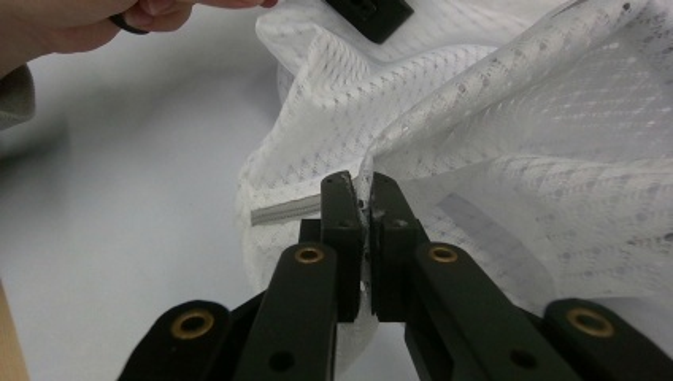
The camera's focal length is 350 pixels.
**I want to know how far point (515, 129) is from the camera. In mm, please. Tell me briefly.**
Roughly 164 millimetres.

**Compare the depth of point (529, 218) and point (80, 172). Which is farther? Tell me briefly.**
Point (80, 172), I'd say.

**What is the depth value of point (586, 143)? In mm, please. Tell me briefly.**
159 millimetres, roughly.

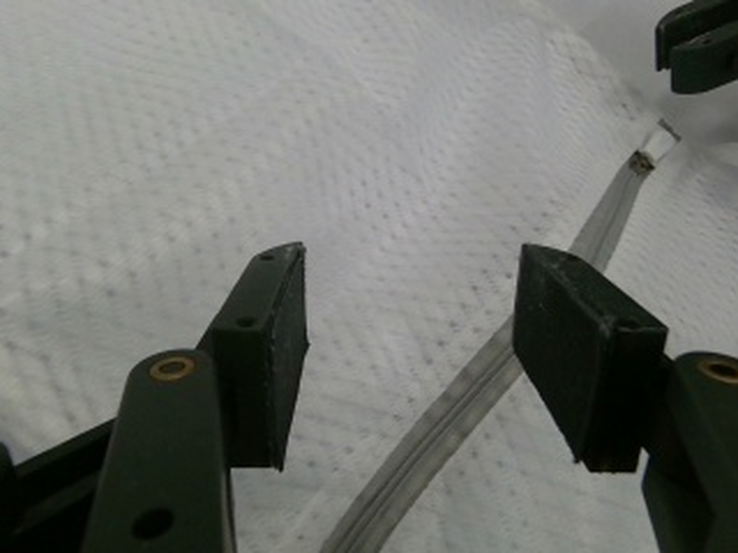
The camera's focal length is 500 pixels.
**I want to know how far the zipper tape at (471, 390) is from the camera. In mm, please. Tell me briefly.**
Roughly 162 millimetres.

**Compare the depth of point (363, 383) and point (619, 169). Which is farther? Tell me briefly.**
Point (619, 169), I'd say.

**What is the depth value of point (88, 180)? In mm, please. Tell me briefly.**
147 millimetres, roughly.

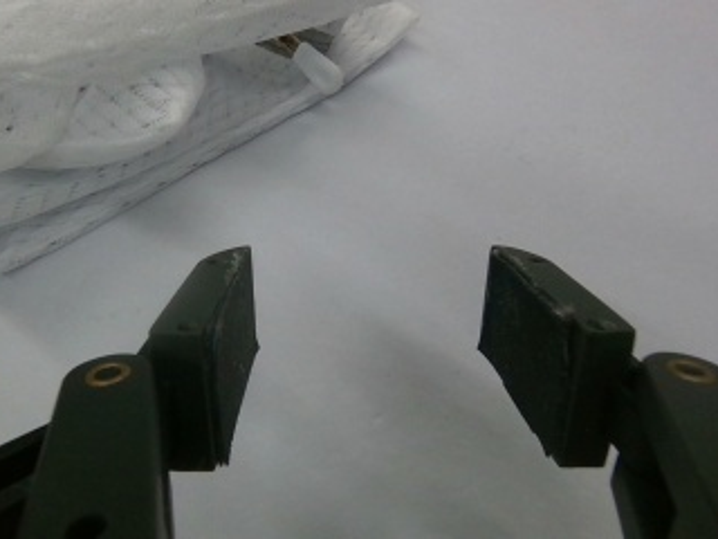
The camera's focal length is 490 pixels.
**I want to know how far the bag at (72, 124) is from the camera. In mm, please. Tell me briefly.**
Roughly 133 millimetres.

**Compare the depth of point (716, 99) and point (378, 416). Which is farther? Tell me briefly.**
Point (716, 99), I'd say.

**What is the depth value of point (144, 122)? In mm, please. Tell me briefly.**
131 millimetres, roughly.

